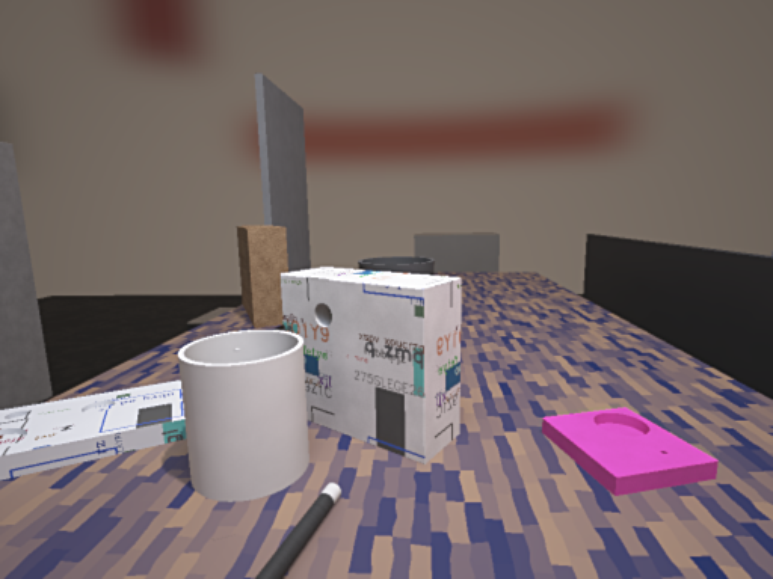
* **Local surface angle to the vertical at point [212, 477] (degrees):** 0
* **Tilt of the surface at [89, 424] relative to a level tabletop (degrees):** 0
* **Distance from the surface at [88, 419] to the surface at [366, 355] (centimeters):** 23
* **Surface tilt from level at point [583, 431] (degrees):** 0
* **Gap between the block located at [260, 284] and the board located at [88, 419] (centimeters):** 26
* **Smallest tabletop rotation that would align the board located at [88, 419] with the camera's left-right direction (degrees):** 27
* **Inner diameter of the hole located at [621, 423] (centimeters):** 4
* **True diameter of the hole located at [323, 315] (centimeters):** 2
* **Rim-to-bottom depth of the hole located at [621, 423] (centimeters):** 1
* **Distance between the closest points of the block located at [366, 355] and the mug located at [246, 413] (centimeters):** 3
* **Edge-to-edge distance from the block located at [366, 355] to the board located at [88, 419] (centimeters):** 7
